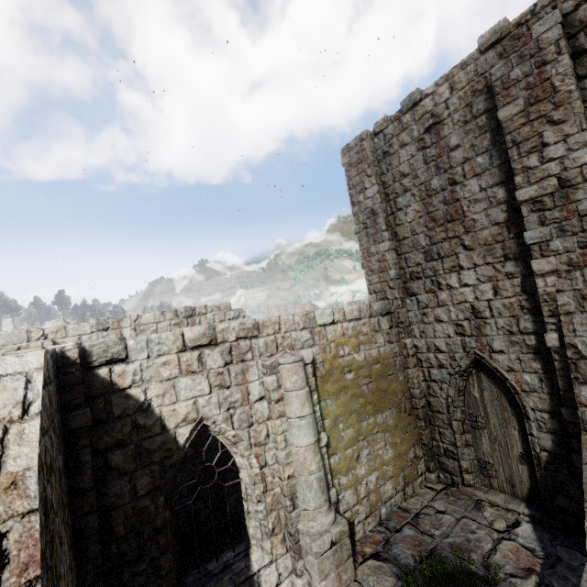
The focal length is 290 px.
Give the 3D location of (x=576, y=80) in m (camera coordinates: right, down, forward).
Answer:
(5.83, -4.39, 6.05)

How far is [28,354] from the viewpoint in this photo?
3637 millimetres

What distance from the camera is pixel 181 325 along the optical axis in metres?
9.91

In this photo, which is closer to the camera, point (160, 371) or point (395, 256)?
point (160, 371)

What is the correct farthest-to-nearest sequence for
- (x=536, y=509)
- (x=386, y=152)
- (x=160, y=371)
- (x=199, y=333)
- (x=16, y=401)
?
(x=386, y=152) > (x=536, y=509) > (x=199, y=333) > (x=160, y=371) > (x=16, y=401)

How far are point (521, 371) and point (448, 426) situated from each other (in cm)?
297

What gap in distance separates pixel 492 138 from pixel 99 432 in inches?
423

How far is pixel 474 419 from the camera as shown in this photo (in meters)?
8.74

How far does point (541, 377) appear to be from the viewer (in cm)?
708

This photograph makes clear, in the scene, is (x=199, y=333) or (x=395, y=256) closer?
(x=199, y=333)

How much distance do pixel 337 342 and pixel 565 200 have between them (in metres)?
5.94

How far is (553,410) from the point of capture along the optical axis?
6.95 m

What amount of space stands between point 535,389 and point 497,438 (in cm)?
204

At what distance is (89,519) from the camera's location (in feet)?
15.0

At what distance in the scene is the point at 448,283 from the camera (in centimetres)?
873

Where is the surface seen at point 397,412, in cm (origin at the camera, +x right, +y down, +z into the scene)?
(327, 373, 923)

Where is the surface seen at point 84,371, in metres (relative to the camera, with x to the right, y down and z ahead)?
(-3.55, 1.34, 5.00)

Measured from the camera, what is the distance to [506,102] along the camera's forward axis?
6.82m

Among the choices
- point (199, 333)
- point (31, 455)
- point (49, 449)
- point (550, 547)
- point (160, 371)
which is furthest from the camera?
point (550, 547)

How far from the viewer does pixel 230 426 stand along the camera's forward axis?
623 centimetres

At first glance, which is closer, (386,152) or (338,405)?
(338,405)

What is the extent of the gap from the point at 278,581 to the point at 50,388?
243 inches

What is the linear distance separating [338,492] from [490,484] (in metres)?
4.73
